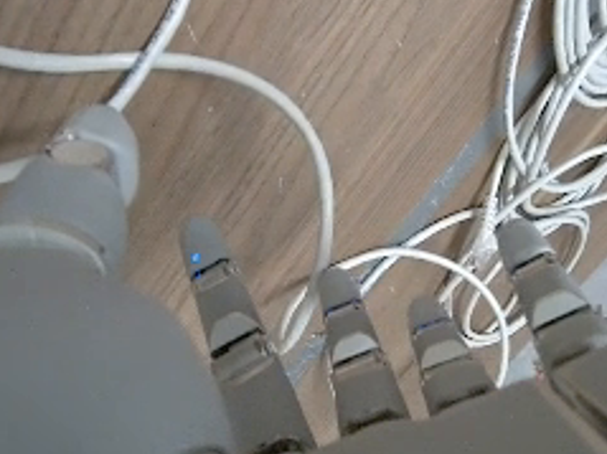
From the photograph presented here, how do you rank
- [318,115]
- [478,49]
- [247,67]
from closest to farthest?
[247,67], [318,115], [478,49]

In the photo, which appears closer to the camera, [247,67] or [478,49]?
[247,67]

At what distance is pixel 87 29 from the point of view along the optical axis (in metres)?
0.201

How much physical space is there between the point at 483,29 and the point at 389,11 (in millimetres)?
65

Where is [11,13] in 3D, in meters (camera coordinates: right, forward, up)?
(-0.094, 0.187, 0.062)

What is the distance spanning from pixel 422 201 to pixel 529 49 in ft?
0.312

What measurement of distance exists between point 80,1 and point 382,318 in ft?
0.865

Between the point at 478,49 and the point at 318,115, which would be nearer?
the point at 318,115

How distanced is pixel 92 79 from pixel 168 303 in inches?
4.38

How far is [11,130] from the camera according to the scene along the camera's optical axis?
0.668 ft

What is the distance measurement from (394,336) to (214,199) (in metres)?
0.201

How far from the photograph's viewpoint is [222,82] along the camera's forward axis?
0.238 metres

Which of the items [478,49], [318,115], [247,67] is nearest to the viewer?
[247,67]

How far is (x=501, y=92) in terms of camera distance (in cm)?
33.3

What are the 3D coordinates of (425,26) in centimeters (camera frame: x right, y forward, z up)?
(5.8, 27.8, 8.6)

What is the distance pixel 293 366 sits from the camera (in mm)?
362

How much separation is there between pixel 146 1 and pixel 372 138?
13.1cm

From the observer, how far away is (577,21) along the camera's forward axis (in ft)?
1.010

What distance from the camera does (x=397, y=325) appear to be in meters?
0.404

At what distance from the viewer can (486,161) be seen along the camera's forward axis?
358 millimetres

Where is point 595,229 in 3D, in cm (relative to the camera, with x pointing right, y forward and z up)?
(24.6, 48.0, -0.4)

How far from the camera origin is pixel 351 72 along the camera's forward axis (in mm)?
269
